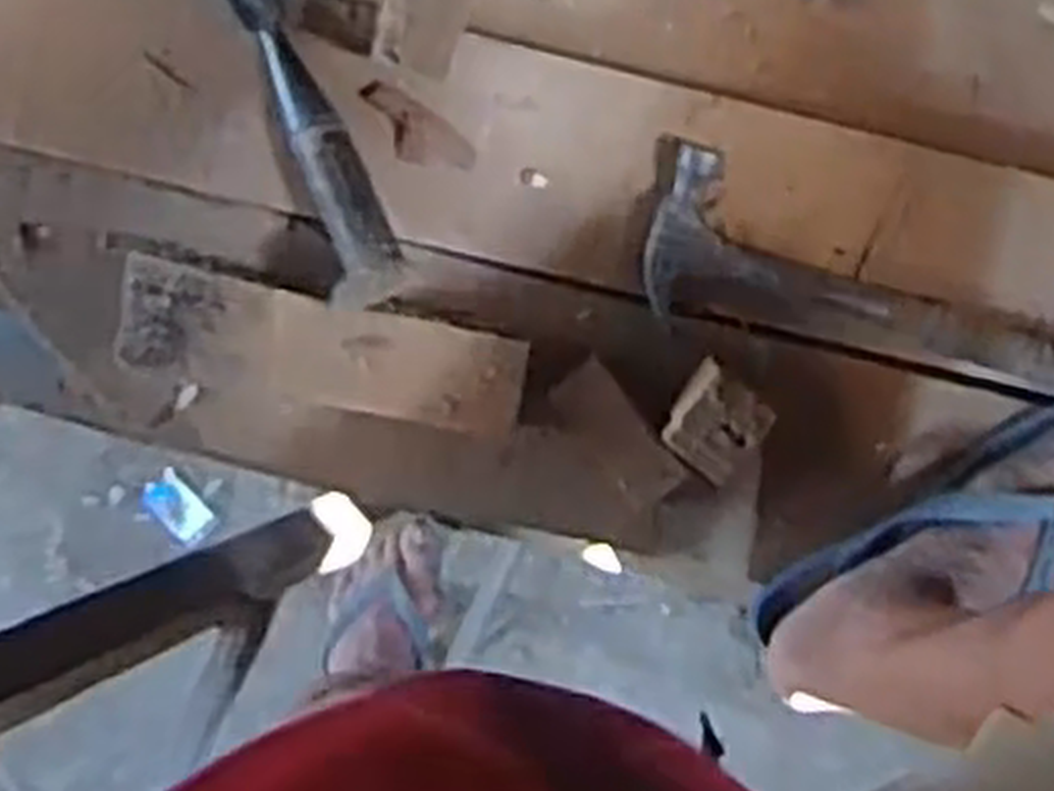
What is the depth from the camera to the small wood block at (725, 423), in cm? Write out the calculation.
Edges: (748, 387), (684, 466)
True size across the line of sight ≈ 5.8 cm
Size in the image = sqrt((748 - 684)^2 + (466 - 387)^2) = 102 px
Focal length ≈ 1450 px
Depth = focal length * true size / size in the image = 1450 * 5.8 / 102 = 82.5 cm
